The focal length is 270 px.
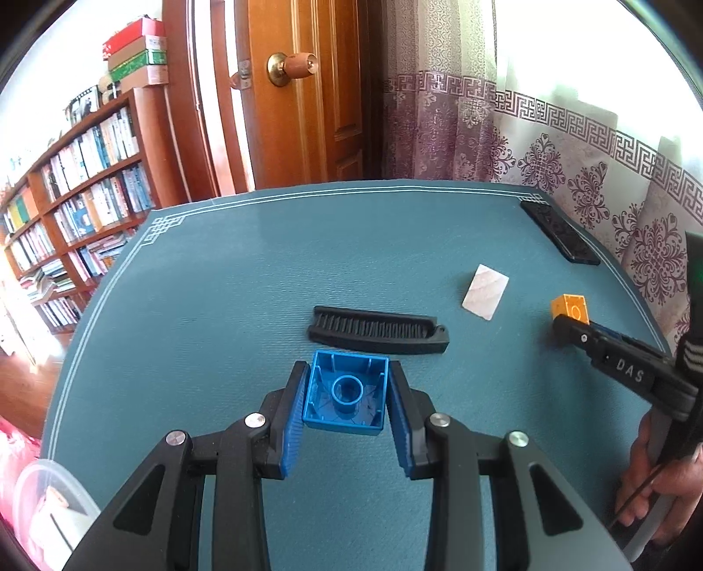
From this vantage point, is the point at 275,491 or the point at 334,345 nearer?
the point at 275,491

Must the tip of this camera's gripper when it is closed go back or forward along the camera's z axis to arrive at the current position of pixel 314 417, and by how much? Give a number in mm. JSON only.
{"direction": "back", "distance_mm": 29}

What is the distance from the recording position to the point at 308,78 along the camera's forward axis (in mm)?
425

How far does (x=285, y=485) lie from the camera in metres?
0.130

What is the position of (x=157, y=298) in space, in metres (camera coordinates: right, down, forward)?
(-0.206, -0.002, 0.243)

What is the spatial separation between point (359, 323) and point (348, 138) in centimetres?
67.5

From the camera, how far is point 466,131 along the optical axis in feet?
1.382

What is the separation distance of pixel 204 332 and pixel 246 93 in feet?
1.293

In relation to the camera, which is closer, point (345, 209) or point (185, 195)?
point (345, 209)

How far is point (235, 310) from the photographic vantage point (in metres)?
0.227

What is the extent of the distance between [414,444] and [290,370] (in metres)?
0.131

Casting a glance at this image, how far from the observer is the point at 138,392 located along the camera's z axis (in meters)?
0.166

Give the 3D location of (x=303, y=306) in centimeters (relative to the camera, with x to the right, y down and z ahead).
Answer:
(-3.7, 0.6, 22.8)

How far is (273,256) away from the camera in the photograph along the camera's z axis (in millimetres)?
280

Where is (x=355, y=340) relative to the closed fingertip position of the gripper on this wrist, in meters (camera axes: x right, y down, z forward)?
(0.006, -0.007, 0.056)

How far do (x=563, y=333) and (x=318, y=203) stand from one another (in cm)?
33.4

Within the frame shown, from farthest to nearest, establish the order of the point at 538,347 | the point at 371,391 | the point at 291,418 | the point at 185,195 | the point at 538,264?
the point at 185,195, the point at 538,264, the point at 538,347, the point at 371,391, the point at 291,418

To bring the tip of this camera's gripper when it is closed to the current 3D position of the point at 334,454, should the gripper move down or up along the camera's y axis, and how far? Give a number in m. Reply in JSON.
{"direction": "down", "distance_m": 0.058}

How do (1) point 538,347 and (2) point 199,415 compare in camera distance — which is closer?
(2) point 199,415

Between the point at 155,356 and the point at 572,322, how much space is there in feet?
1.132

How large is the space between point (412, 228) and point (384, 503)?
28.5cm

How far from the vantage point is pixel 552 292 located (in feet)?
0.755

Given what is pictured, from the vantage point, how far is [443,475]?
56 millimetres

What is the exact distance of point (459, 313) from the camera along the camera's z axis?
0.712 ft

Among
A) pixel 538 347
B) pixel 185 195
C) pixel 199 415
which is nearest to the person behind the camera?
pixel 199 415

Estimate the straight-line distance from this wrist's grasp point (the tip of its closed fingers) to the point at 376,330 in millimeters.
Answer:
67

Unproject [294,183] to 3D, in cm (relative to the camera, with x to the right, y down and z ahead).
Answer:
(-11.1, -24.6, 52.3)
